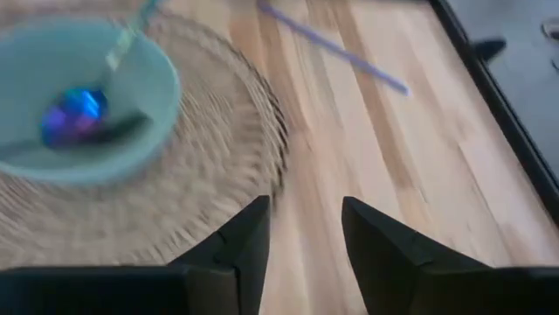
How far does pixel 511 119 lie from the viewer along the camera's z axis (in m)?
0.428

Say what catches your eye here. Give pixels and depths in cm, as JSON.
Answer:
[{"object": "bowl", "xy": [52, 157], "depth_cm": 24.1}]

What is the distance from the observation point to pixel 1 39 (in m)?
0.229

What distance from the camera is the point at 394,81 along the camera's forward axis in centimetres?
42.8

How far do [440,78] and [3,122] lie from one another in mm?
545

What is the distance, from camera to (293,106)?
1.196ft

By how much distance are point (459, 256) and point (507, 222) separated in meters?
0.388

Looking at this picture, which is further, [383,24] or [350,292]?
[383,24]

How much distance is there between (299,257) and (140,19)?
35.6 cm

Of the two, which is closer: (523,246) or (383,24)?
(523,246)

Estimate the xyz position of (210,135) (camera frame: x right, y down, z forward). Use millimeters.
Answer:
(-78, -26, 317)

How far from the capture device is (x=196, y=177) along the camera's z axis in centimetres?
29.1

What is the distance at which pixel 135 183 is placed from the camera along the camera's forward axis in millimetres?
275

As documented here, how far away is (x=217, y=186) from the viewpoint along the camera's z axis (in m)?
0.292

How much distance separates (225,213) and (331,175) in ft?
0.423

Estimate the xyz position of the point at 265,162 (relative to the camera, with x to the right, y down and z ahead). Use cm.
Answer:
(-1.7, 0.4, 31.6)

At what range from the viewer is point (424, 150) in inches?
14.89

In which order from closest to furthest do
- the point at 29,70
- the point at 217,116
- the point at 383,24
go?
the point at 29,70, the point at 217,116, the point at 383,24
